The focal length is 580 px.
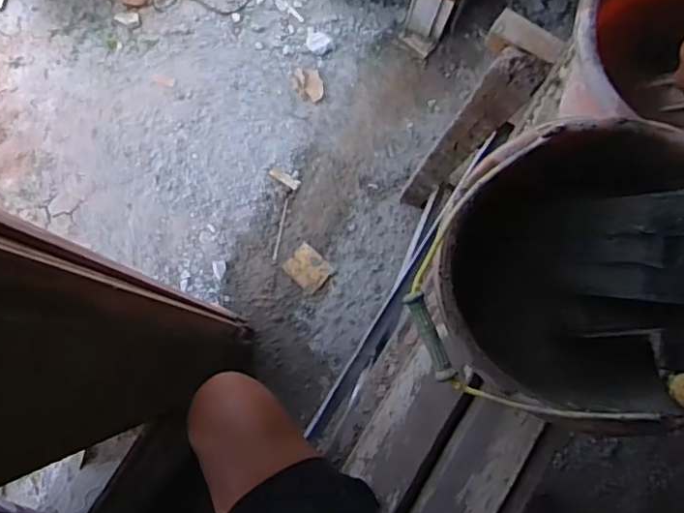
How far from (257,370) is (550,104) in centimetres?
130.2

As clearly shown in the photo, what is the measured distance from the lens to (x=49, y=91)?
192.5 cm

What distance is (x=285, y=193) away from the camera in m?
1.93

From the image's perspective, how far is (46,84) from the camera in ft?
6.33

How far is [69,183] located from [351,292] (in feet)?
3.31

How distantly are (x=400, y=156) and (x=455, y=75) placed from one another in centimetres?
32.8

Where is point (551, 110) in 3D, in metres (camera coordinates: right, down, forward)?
(0.256, -0.179, 0.757)

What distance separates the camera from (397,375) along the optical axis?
69.1cm

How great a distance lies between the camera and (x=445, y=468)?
2.217 feet

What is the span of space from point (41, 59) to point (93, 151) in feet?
1.27

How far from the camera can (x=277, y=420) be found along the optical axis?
64.2 cm

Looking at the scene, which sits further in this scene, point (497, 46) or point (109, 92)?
point (109, 92)

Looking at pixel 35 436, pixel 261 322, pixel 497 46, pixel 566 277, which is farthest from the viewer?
pixel 261 322

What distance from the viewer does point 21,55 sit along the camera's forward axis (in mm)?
1950

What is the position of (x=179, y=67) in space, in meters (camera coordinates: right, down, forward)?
(-0.557, -0.647, 1.964)

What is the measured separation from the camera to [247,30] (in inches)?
78.49

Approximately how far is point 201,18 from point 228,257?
0.85m

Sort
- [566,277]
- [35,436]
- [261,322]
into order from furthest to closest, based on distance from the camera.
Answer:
[261,322] → [35,436] → [566,277]

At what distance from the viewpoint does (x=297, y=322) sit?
1.88 metres

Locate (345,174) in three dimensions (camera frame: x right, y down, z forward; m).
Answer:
(0.009, -0.270, 1.953)

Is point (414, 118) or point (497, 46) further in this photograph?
point (414, 118)

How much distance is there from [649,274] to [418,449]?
11.80 inches

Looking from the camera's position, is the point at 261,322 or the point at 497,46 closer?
the point at 497,46
